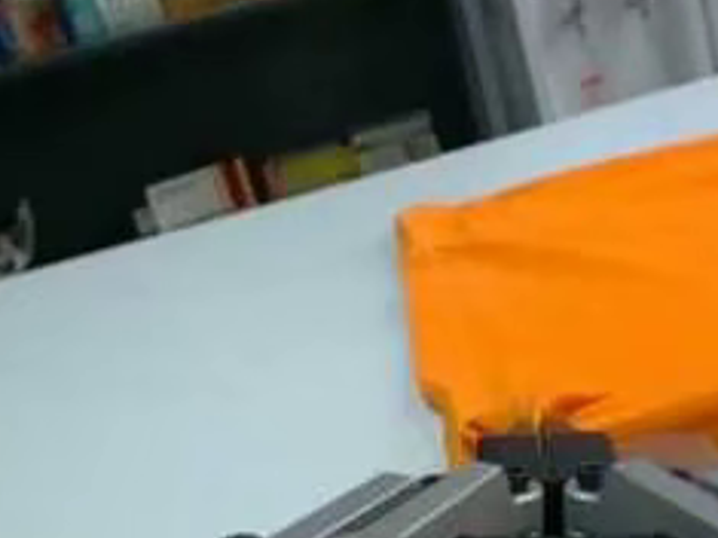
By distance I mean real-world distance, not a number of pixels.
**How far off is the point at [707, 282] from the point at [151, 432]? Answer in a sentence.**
It's about 22.6 cm.

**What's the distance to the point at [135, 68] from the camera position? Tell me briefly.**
Approximately 183.8 cm.

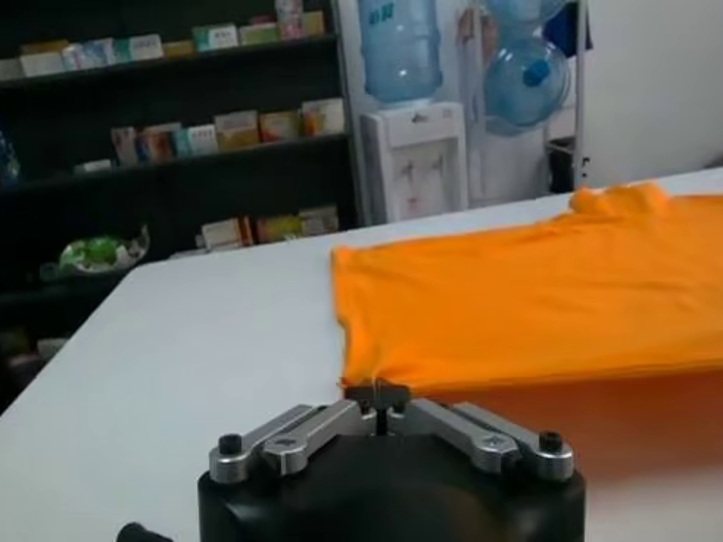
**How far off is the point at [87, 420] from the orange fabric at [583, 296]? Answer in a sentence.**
It's about 42.7 cm.

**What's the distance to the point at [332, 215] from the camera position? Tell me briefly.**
Approximately 189.4 cm.

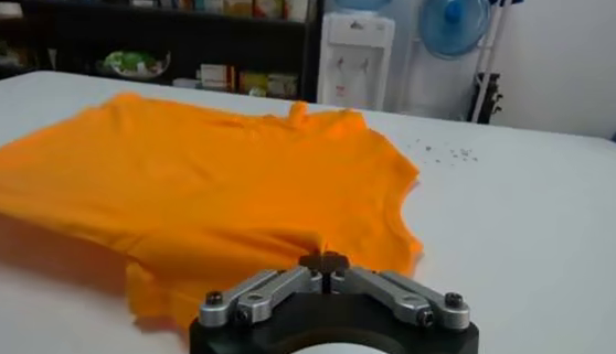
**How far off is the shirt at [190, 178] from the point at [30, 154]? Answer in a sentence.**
It's about 21.6 cm.

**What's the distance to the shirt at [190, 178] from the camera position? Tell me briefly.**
Approximately 43.6 cm.

